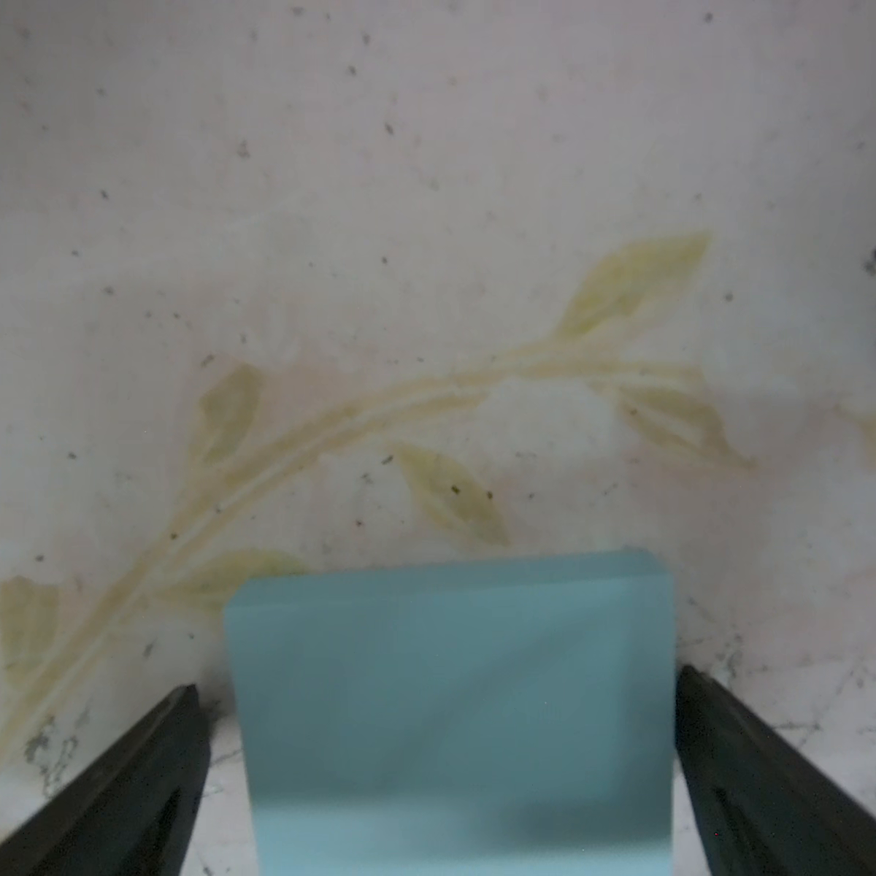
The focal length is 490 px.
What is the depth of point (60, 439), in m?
0.090
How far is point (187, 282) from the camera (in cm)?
8.6
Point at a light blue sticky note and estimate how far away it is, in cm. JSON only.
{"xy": [457, 701], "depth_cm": 8.6}
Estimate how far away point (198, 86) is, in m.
0.081
